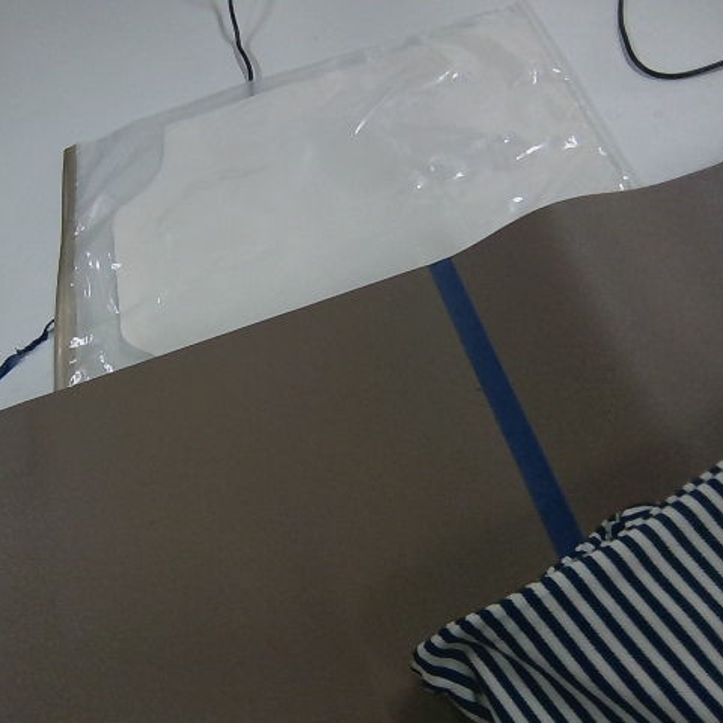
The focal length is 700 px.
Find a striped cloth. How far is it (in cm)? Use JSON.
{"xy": [643, 628], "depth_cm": 19.8}
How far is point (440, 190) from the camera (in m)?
0.459
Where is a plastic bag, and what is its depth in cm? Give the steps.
Position in the image: (285, 192)
Edges: (61, 268), (577, 92)
Apparent size = √((577 − 61)² + (268 − 92)²) = 545 px
Physical size ≈ 37.8 cm
Distance from the camera = focal length × physical size ÷ apparent size = 700 × 37.8 ÷ 545 = 48.6 cm
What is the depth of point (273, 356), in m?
0.301
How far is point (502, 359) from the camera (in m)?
0.273
